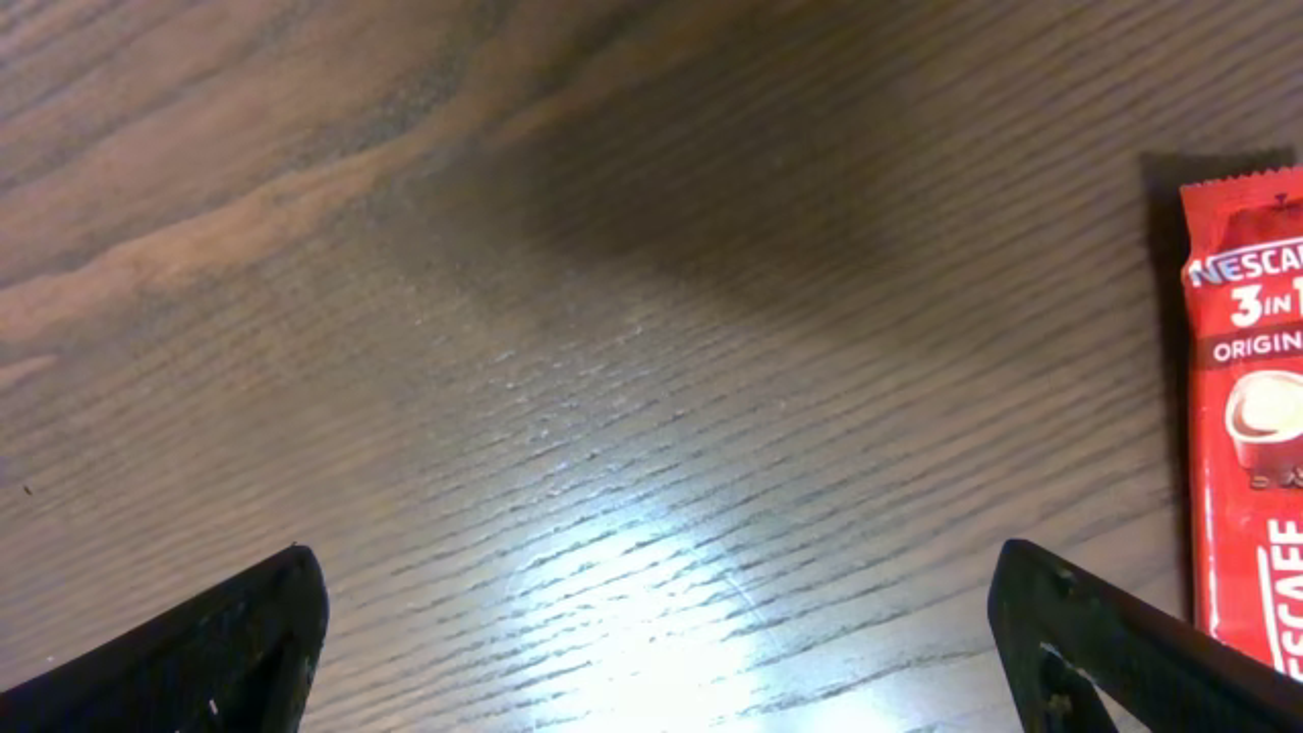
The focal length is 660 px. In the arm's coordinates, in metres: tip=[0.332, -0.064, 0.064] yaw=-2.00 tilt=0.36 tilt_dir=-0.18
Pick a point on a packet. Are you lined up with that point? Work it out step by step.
Packet: at (1242, 273)
Where the gripper would land: (673, 477)
Offset right in the image ≈ 0.121 m
Offset up in the image ≈ 0.052 m
Image right, in the arm's axes = (cos(yaw), sin(yaw)) = (cos(-2.00), sin(-2.00)) = (-0.416, -0.909)
Image up, in the arm's axes = (-sin(yaw), cos(yaw)) = (0.909, -0.416)
Move = offset right * image right + offset up * image up = 0.121 * (-0.416, -0.909) + 0.052 * (0.909, -0.416) = (-0.003, -0.132) m
New position = tip + move = (0.332, -0.064) + (-0.003, -0.132) = (0.329, -0.196) m
Length of the move = sqrt((-0.003)^2 + (-0.132)^2) = 0.132 m
Lined up (within 0.02 m)? 0.132 >= 0.02, so no
